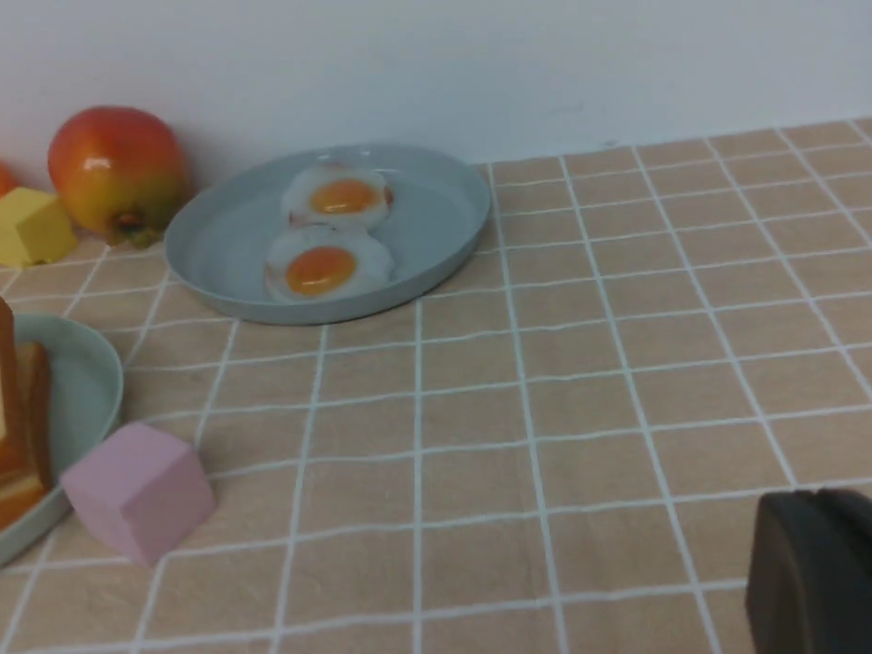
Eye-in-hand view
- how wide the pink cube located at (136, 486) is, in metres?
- Best guess: 0.051 metres.
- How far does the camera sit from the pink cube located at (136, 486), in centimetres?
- I'd estimate 30.3 centimetres.
